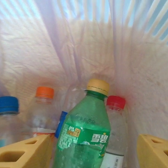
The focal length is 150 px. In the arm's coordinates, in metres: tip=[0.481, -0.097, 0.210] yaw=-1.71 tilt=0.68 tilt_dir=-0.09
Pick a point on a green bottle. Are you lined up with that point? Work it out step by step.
Green bottle: pixel (83, 149)
Where the gripper would land, going straight down: (96, 133)
Offset right in the picture ≈ -0.014 m
Offset up in the picture ≈ -0.016 m
Picture right, in the arm's axes = (cos(yaw), sin(yaw)) = (cos(-1.71), sin(-1.71)) = (-0.139, -0.990)
Picture up, in the arm's axes = (-sin(yaw), cos(yaw)) = (0.990, -0.139)
Move = offset right * picture right + offset up * picture up = -0.014 * (-0.139, -0.990) + (-0.016) * (0.990, -0.139) = (-0.014, 0.016) m
New position = tip + move = (0.481, -0.097) + (-0.014, 0.016) = (0.467, -0.081) m
Length of the move = sqrt((-0.014)^2 + 0.016^2) = 0.021 m
Lined up (within 0.02 m)? 0.021 >= 0.02, so no
